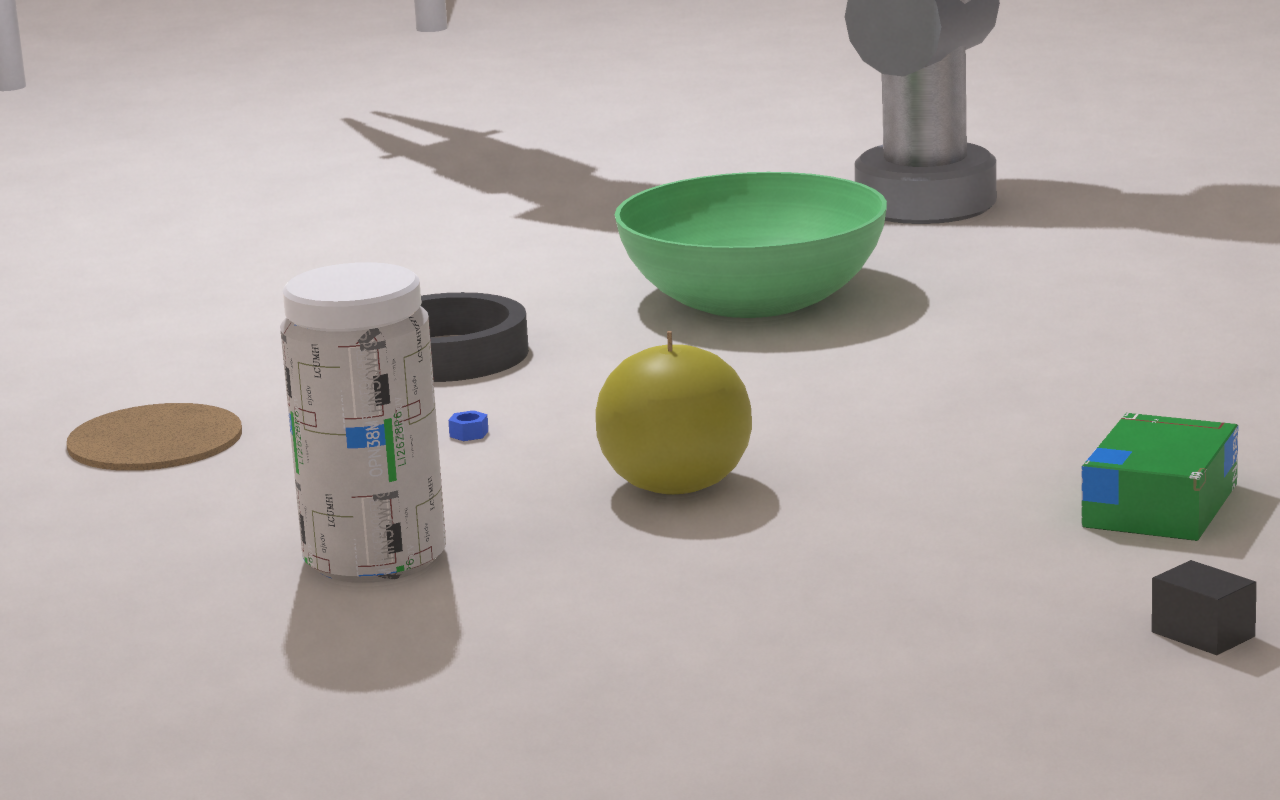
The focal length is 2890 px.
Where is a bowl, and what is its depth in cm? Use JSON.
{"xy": [752, 223], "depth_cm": 184.9}
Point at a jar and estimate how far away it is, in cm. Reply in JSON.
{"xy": [363, 421], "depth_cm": 136.7}
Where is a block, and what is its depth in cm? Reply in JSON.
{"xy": [1204, 607], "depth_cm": 127.4}
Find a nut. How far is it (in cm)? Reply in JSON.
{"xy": [468, 425], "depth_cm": 157.8}
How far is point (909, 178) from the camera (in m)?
1.918
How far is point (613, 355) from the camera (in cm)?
170.5
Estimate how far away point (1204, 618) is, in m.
1.276
